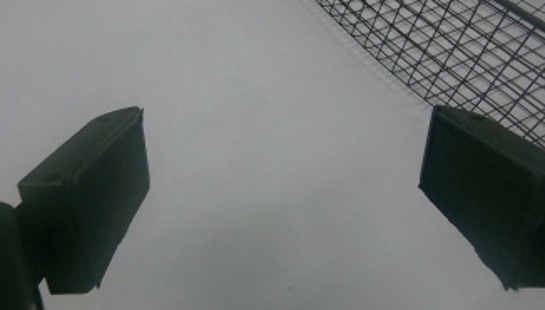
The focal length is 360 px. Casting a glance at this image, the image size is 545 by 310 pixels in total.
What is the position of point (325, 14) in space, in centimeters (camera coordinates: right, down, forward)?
(4.0, -10.6, 27.1)

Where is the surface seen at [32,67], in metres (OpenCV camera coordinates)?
(-0.160, -0.058, 0.233)

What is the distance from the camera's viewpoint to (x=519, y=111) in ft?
0.717

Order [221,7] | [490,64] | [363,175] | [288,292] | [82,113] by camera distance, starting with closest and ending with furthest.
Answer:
[288,292] → [363,175] → [82,113] → [490,64] → [221,7]

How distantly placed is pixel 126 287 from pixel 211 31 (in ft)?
0.586

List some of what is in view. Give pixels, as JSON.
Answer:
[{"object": "basket", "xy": [495, 29]}]

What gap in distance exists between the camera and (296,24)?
0.865ft

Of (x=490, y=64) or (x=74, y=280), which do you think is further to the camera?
(x=490, y=64)

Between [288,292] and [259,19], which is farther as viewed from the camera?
[259,19]

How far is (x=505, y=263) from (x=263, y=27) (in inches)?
8.73

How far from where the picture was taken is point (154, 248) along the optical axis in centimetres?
16.7

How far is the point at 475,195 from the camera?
8.7 cm

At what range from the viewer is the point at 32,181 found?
2.61 inches

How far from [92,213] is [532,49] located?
0.290 m

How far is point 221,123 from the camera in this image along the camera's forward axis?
0.209m

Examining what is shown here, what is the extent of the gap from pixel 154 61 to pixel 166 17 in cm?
4.9

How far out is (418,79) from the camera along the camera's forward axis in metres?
0.231

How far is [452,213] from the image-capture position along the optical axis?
0.317 ft
